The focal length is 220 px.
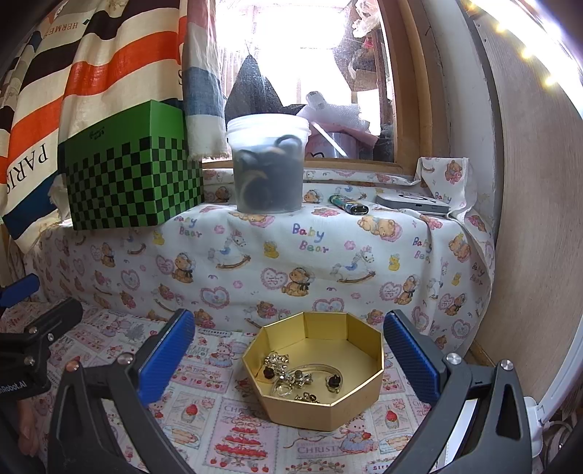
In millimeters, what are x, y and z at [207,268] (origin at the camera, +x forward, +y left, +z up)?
(233, 90, -25)

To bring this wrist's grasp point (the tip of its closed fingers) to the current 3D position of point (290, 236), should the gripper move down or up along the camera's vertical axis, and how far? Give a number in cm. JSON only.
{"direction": "up", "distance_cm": 4.6}

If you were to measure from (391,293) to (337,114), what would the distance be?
31.8cm

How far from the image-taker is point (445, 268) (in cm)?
21.6

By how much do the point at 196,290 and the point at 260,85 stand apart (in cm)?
64.8

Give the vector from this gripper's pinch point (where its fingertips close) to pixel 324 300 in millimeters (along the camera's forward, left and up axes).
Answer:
(113, -38, -25)

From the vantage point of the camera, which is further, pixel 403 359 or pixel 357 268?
pixel 357 268

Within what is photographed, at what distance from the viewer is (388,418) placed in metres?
0.13

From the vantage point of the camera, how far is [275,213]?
228 mm

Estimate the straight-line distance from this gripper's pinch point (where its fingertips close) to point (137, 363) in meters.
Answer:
0.09

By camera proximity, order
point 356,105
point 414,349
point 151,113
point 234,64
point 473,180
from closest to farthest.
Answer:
point 414,349 < point 151,113 < point 473,180 < point 356,105 < point 234,64

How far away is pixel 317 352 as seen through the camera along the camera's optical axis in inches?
8.59

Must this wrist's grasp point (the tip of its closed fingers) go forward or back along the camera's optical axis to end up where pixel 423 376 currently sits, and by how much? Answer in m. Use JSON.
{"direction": "back", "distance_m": 0.067}

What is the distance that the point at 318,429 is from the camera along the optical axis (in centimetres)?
12.7

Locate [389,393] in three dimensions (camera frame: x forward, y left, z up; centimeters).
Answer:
(16.1, -9.4, -13.9)

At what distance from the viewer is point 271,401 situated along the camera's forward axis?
0.13 m

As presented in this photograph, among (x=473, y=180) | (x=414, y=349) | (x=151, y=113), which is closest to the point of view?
(x=414, y=349)

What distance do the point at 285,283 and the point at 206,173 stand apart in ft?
0.68

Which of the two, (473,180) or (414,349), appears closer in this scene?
(414,349)

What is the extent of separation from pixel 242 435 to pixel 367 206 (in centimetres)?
26.1

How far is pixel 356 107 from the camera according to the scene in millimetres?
335

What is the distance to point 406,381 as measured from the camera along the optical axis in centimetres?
17.5

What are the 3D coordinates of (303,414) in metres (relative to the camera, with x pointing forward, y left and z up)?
(0.124, -0.010, -0.119)

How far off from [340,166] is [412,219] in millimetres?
167

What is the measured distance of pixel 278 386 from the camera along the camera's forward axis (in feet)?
0.57

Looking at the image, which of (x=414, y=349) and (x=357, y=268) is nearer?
(x=414, y=349)

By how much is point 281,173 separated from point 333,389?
212mm
